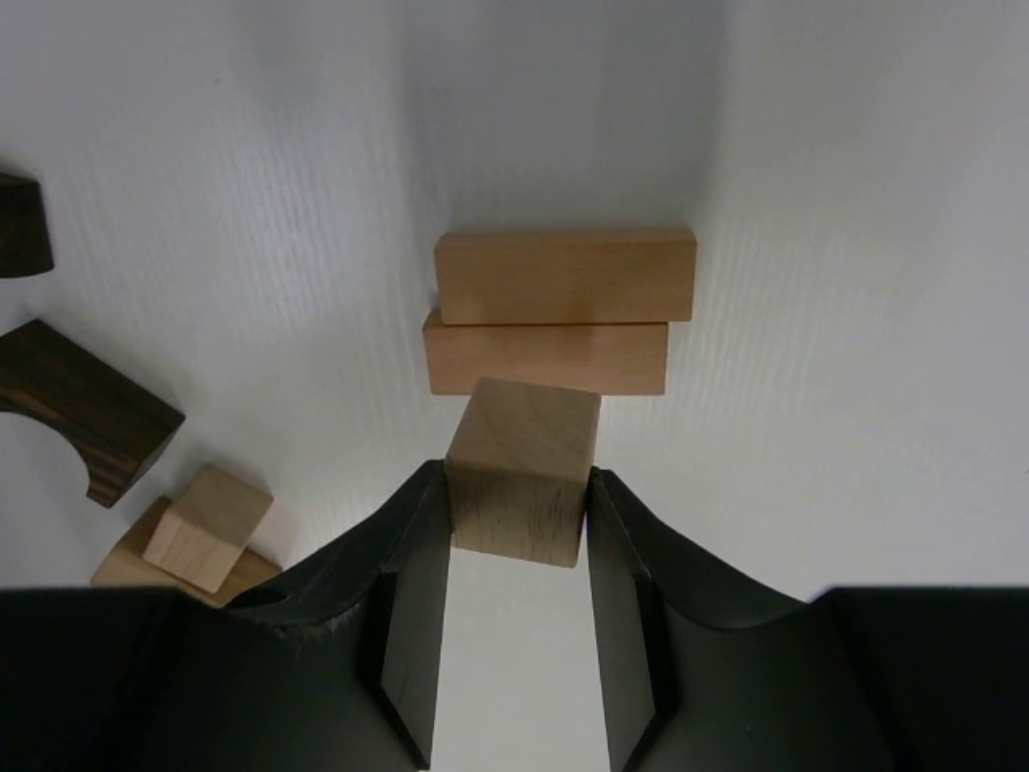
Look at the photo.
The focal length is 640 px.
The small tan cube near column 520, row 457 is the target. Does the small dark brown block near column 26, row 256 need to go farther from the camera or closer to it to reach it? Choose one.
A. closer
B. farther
A
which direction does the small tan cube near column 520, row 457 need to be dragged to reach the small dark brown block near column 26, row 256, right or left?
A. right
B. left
B
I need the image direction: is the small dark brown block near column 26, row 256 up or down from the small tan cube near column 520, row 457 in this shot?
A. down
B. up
B
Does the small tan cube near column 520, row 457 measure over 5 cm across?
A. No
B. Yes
A
